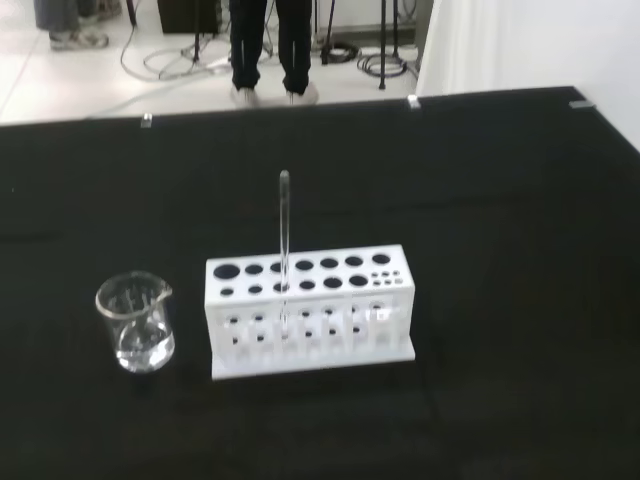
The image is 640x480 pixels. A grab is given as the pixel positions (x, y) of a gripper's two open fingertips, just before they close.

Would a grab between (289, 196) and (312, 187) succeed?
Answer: No

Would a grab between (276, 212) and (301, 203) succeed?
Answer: Yes

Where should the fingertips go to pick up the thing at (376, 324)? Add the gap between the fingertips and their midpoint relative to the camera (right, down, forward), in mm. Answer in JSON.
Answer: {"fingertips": [[289, 218], [291, 187]], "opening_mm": 52, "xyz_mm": [-33, -39, 614]}

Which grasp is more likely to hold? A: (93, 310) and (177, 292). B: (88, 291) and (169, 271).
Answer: A

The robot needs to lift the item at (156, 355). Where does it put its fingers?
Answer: [[94, 323], [179, 298]]

